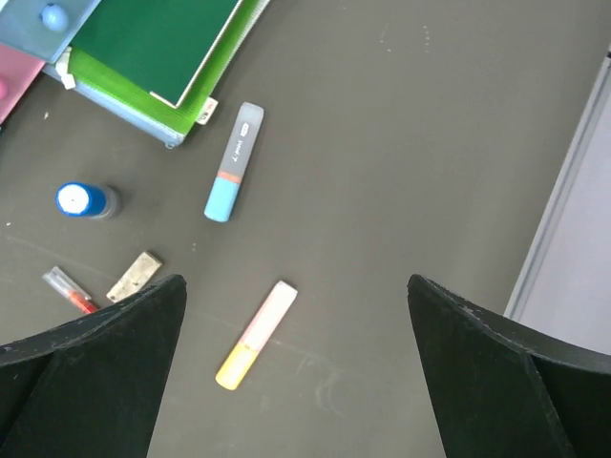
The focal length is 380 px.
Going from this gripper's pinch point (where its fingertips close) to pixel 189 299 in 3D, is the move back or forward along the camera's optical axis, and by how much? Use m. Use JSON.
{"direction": "forward", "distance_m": 0.221}

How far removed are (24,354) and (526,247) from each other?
47.8cm

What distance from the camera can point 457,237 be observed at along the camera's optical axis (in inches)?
16.34

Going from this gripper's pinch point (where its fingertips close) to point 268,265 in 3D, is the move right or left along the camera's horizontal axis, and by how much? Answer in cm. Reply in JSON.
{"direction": "left", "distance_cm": 3.4}

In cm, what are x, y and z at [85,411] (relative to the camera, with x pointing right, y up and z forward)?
(-4.8, -3.9, 8.0)

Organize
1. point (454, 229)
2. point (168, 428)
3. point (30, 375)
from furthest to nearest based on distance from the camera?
1. point (454, 229)
2. point (168, 428)
3. point (30, 375)

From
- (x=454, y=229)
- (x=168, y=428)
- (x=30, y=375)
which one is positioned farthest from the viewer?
(x=454, y=229)

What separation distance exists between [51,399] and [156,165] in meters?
0.322

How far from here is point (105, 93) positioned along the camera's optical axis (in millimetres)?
332

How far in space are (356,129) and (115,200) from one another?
0.247 metres

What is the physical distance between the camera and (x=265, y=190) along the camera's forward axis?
0.378m

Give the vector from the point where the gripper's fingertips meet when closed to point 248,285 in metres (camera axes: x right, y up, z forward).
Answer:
(-0.054, -0.034, 0.230)

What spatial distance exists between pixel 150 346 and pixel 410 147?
0.354 metres

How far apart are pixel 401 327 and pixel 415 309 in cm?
28.5

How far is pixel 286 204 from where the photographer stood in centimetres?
38.2

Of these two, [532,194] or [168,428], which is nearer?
[168,428]

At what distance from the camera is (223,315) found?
0.376 metres

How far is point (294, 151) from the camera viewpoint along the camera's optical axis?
0.382 metres

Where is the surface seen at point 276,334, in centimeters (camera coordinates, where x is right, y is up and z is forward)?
(-3.0, -10.5, 38.5)

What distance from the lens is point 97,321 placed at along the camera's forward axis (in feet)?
0.310

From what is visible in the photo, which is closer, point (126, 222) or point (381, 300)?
point (126, 222)

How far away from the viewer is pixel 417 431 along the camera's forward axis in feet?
1.379

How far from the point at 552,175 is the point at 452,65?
0.176 meters

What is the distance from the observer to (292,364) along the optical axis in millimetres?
389

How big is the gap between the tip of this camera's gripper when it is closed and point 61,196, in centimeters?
24.1

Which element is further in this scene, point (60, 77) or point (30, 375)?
point (60, 77)

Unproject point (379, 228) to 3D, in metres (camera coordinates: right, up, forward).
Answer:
(0.079, 0.004, 0.399)
